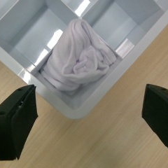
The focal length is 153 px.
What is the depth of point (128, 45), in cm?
16.5
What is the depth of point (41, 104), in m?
0.214
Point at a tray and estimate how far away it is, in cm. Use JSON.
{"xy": [78, 113], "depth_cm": 13.7}
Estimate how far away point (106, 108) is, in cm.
22.3
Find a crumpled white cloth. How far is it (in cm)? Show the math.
Pixel: (78, 58)
Endpoints: (50, 83), (99, 36)
Span in the image = sqrt((99 - 50)**2 + (83 - 36)**2) = 68 px
True span ~ 7.4 cm
Depth = focal length * true span / span in the image = 153 * 7.4 / 68 = 16.7 cm
